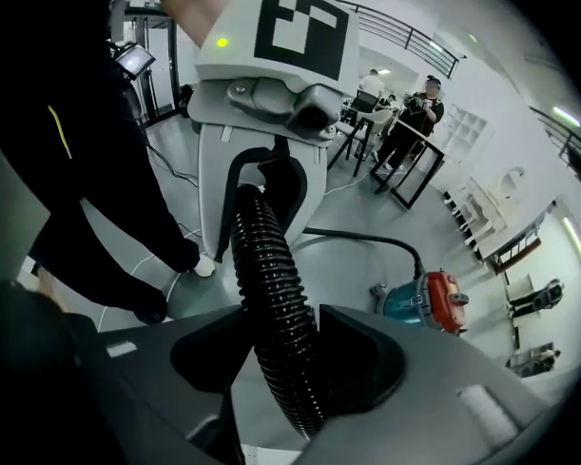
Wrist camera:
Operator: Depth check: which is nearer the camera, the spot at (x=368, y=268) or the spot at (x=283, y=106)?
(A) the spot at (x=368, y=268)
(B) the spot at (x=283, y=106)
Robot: B
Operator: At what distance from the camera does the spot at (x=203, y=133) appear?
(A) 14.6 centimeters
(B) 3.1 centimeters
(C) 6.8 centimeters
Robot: C
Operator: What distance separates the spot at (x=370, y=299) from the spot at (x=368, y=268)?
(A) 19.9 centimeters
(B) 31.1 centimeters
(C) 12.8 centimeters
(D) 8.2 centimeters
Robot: A
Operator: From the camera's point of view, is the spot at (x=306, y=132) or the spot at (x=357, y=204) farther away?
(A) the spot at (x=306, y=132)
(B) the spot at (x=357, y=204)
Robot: B
